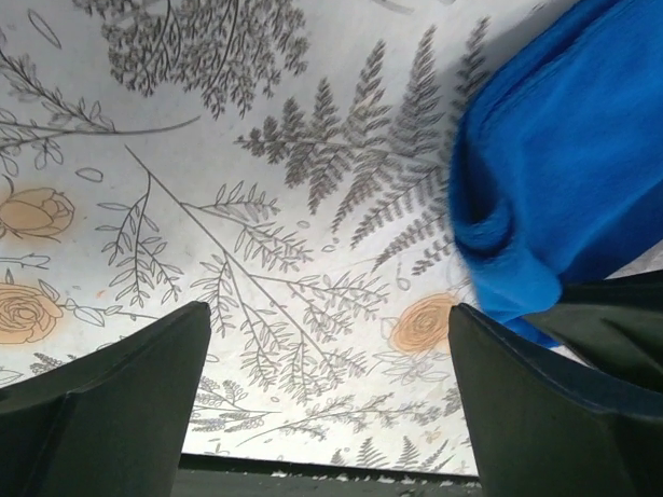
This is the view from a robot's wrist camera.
The spot at pixel x=193, y=187 has a depth from the camera of 14.8 centimetres.
From the camera's viewpoint, the closer of the spot at pixel x=250, y=146 and the spot at pixel x=230, y=382 is the spot at pixel x=250, y=146.
In this photo, of the spot at pixel x=332, y=214 and the spot at pixel x=251, y=483, the one closer to the camera is the spot at pixel x=332, y=214.
Checking the spot at pixel x=402, y=179 against the spot at pixel x=404, y=464, the one with less depth is the spot at pixel x=402, y=179.
The vector from the spot at pixel x=230, y=382 to the spot at pixel x=402, y=179 has a length of 11.6 centimetres.
